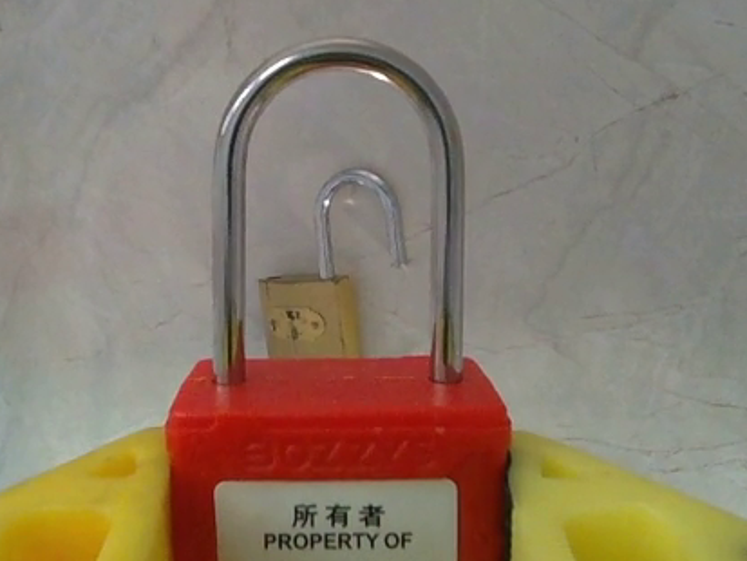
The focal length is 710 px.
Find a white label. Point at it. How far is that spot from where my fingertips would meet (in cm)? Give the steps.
Where the fingertips would meet: pixel (333, 473), depth: about 9.3 cm
White label: pixel (333, 556), depth: about 8.0 cm
Ahead = object depth - fingertip depth = 8.0 - 9.3 = -1.3 cm
Right of the fingertips: about 0.0 cm
Down from the fingertips: about 0.5 cm
Straight-line distance = sqrt(ahead^2 + right^2 + down^2) = sqrt((-1.3)^2 + 0.0^2 + 0.5^2) = 1.4 cm
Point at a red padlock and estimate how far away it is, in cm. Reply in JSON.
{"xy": [340, 491], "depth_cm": 7.9}
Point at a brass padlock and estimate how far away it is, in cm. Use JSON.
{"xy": [308, 312], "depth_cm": 29.2}
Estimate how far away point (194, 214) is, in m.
0.361
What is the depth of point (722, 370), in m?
0.206
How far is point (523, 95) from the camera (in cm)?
23.7
